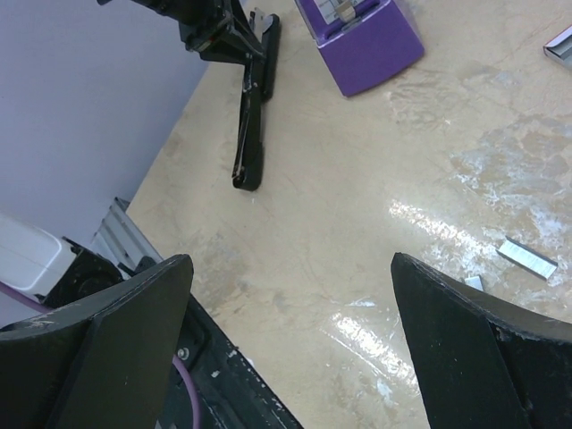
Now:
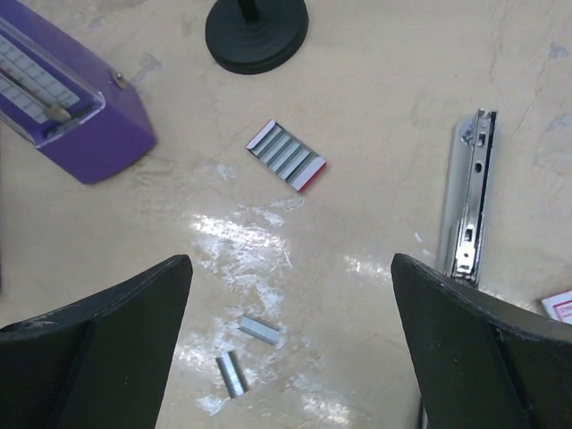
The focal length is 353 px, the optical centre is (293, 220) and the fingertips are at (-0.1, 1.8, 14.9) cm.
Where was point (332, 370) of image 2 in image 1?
out of view
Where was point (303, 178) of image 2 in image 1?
out of view
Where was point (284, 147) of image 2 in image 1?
out of view
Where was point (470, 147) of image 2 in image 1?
out of view
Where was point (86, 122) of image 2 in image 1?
[367, 20]
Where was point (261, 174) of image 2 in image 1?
[560, 80]
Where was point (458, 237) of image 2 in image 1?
out of view
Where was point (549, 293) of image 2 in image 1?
out of view
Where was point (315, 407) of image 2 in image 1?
out of view
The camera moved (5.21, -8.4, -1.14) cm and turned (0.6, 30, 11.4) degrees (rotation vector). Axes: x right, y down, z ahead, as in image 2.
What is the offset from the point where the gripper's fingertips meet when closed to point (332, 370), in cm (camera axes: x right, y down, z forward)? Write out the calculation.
Same point in image 1: out of view, so can't triangulate
Depth: about 28.5 cm
Right of the camera = (x - centre x) * depth / focal length = (332 - 293) * 28.5 / 353 = 3.1 cm
Down from the camera = (y - centre y) * depth / focal length = (370 - 220) * 28.5 / 353 = 12.1 cm
Offset = (right, down, depth) - fingertips = (3.1, 12.1, 28.5) - (-0.1, 1.8, 14.9) = (3.2, 10.3, 13.6) cm
Between the fingers? no
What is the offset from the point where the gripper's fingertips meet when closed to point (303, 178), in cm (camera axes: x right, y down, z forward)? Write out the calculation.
Same point in image 1: out of view, so can't triangulate
Depth: about 32.2 cm
Right of the camera = (x - centre x) * depth / focal length = (303 - 293) * 32.2 / 353 = 0.9 cm
Down from the camera = (y - centre y) * depth / focal length = (178 - 220) * 32.2 / 353 = -3.8 cm
Offset = (right, down, depth) - fingertips = (0.9, -3.8, 32.2) - (-0.1, 1.8, 14.9) = (1.0, -5.6, 17.3) cm
Between the fingers? no
